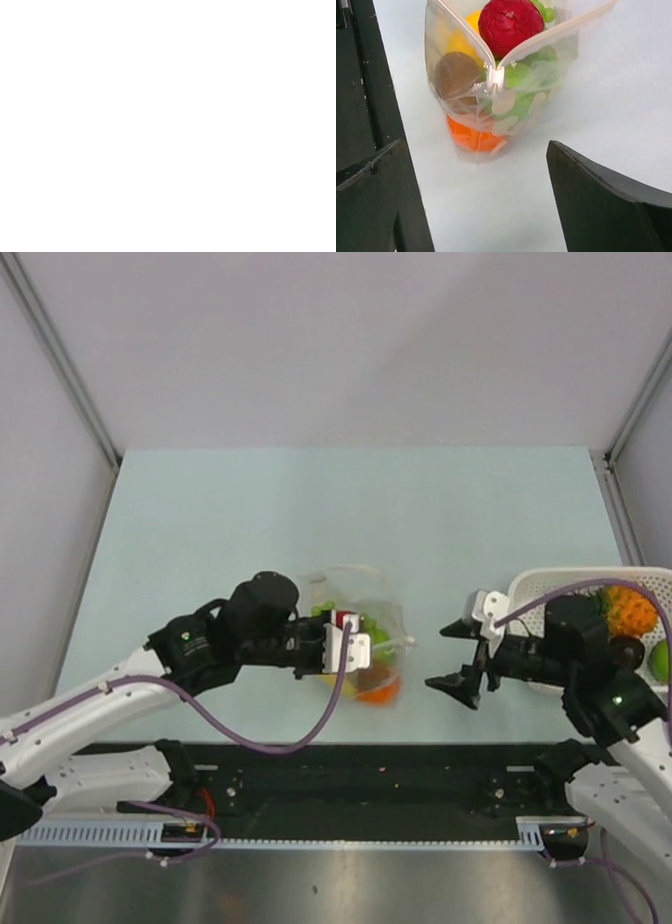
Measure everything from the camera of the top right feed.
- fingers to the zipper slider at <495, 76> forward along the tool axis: 6.3 cm
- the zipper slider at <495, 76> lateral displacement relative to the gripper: right by 1.4 cm
